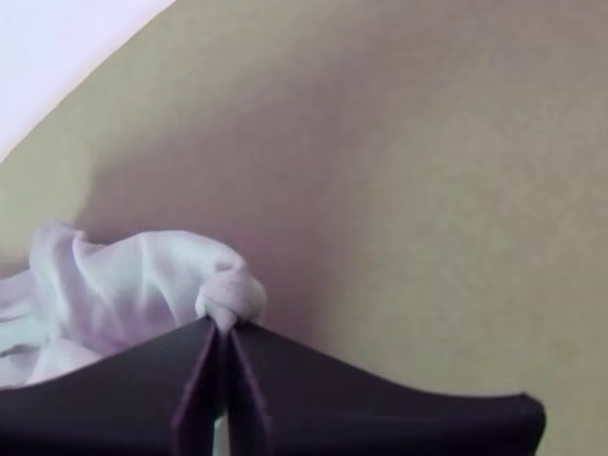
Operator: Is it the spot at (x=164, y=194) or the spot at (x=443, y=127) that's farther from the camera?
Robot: The more distant is the spot at (x=164, y=194).
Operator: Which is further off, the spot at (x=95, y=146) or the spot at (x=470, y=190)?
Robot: It's the spot at (x=95, y=146).
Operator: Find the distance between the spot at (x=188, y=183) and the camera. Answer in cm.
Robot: Approximately 18.9 cm.
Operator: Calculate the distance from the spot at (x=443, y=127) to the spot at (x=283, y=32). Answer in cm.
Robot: ~7.5 cm
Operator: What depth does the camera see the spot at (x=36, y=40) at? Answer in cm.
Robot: 19.3 cm, roughly.
